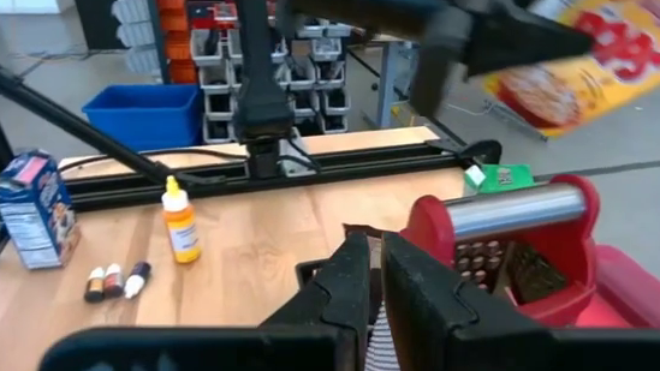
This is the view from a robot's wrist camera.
Q1. The orange basket seen at (177, 39) or the yellow cereal box seen at (641, 5), farther from camera?
A1. The orange basket

Q2. Ignore everything else; how wide is the yellow bottle seen at (179, 210)?
A2. 1.3 inches

Q3. What's the physical length of the blue carton seen at (29, 195)?
A3. 5.4 inches

Q4. How far is the yellow bottle seen at (179, 210) from where the picture was taken?
A4. 18.1 inches

